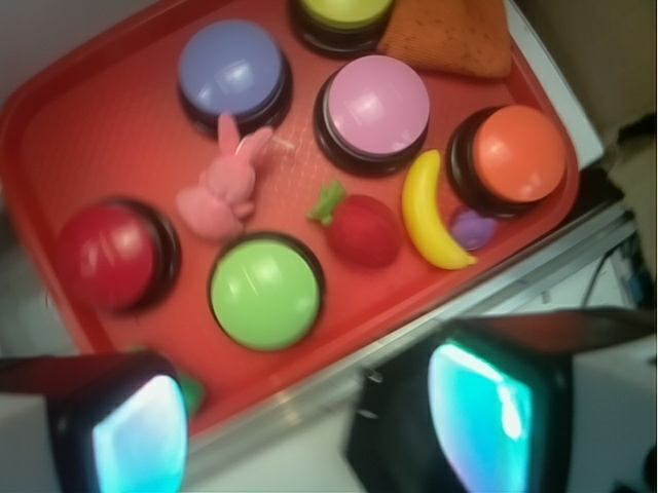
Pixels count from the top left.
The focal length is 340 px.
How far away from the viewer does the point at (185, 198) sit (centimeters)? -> Its depth is about 23.3 centimeters.
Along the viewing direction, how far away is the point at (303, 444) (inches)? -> Close to 10.0 inches.
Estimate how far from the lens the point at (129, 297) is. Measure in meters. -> The point at (129, 297) sits about 0.233 meters away.
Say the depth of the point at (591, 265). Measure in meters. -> The camera is 0.263 meters from the point at (591, 265).
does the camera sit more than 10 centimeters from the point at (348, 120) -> Yes.
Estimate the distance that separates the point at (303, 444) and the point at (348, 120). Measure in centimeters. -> I get 23.9 centimeters.
